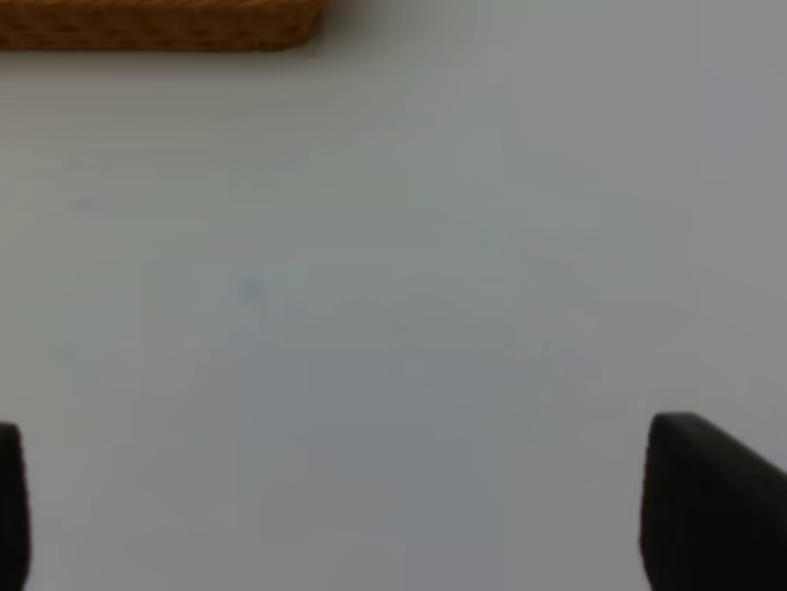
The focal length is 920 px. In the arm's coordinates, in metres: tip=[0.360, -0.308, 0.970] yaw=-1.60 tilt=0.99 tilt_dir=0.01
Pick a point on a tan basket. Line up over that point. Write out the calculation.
Tan basket: pixel (95, 3)
Going straight down, the gripper lands: below the image
Error right in the image ≈ -0.117 m
Error up in the image ≈ 0.305 m
Image right, in the arm's axes = (cos(yaw), sin(yaw)) = (cos(-1.60), sin(-1.60)) = (-0.029, -1.000)
Image up, in the arm's axes = (-sin(yaw), cos(yaw)) = (1.000, -0.029)
Move = error right × image right + error up × image up = -0.117 × (-0.029, -1.000) + 0.305 × (1.000, -0.029) = (0.308, 0.108) m
Target = tip + move = (0.360, -0.308) + (0.308, 0.108) = (0.668, -0.200) m
Length of the move = √(0.308² + 0.108²) = 0.326 m
Lined up before the move (within 0.02 m)? 0.326 ≥ 0.02, so no
